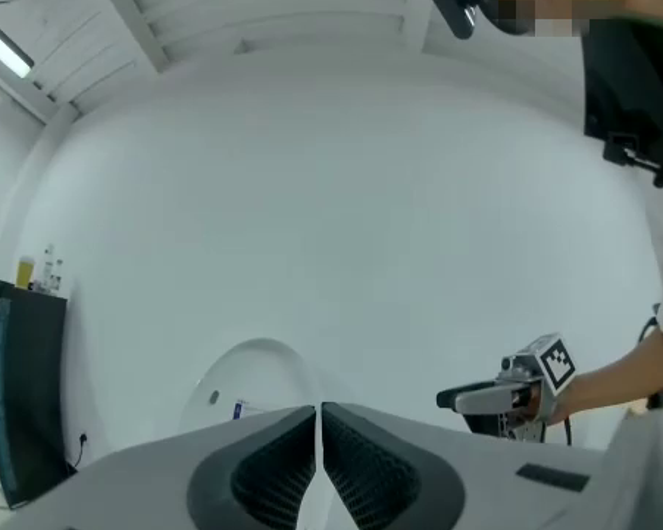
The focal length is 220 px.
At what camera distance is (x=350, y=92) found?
96.1 cm

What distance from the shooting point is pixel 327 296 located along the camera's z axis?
667mm

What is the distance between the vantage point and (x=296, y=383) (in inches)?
21.48

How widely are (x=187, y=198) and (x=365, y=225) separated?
72.2 centimetres

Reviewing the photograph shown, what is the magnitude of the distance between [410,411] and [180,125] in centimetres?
163.8

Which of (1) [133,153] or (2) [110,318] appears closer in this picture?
(2) [110,318]

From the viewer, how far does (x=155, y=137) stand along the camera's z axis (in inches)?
37.81

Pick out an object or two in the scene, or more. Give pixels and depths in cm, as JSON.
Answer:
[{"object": "lid", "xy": [246, 376], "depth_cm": 53.2}]

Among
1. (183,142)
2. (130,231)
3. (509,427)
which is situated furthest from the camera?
(183,142)

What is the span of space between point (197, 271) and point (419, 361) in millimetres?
793

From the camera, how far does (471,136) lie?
870 millimetres

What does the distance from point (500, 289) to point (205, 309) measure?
3.291ft

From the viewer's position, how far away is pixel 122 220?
0.804m

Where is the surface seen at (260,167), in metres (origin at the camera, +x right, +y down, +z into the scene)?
(-0.272, -0.393, 0.832)

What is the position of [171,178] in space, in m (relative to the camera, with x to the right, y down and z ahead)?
(-0.714, -0.412, 0.851)

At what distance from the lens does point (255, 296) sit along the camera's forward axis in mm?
675

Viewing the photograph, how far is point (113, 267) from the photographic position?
0.732 metres

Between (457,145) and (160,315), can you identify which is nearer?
(160,315)
